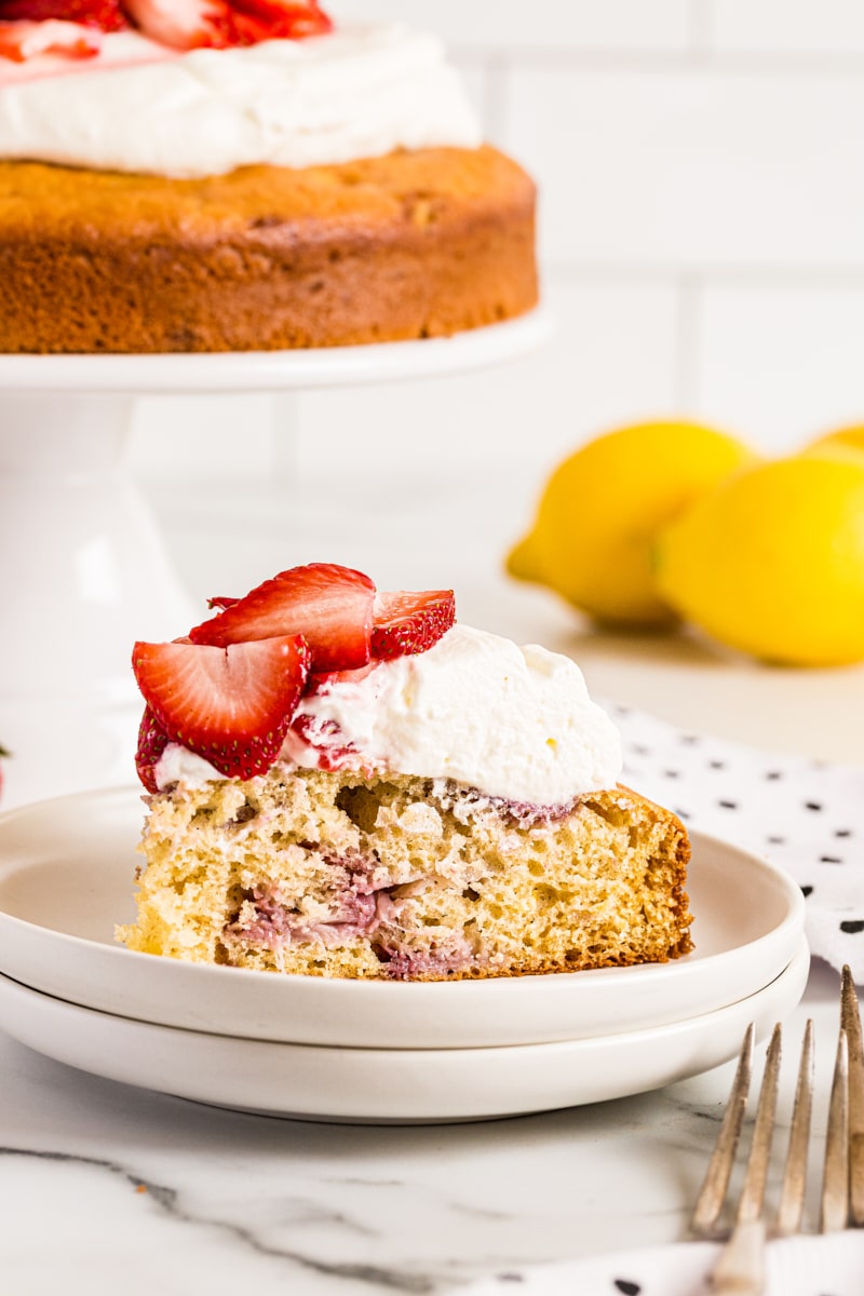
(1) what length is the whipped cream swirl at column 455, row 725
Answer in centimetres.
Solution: about 8 centimetres
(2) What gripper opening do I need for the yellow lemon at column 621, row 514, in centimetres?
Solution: about 6 centimetres
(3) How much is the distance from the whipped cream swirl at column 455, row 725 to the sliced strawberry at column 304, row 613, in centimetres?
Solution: about 3 centimetres
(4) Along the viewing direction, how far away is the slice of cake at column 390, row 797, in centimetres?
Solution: about 51 centimetres
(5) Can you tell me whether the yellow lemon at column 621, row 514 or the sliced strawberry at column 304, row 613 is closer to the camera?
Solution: the sliced strawberry
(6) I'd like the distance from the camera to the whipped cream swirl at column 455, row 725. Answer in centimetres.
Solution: about 50 centimetres
